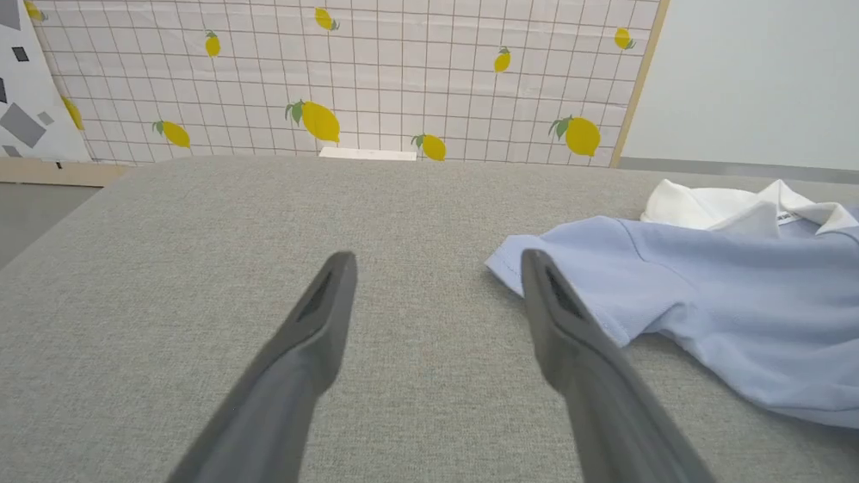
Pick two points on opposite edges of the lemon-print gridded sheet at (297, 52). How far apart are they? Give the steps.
Actual span ≈ 124.4 cm
Opposite edges: (45, 52), (644, 52)
Span in pixels = 644 − 45 = 599 px
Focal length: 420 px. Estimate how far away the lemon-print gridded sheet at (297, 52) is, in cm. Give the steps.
Distance from the camera = focal length × actual span ÷ span in pixels = 420 × 124.4 ÷ 599 = 87.2 cm
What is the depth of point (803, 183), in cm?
46.4
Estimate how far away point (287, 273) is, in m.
0.290
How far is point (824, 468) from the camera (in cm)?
19.3
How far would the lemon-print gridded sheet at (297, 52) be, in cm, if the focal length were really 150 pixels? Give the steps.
Distance from the camera = focal length × actual span ÷ span in pixels = 150 × 124.4 ÷ 599 = 31.2 cm
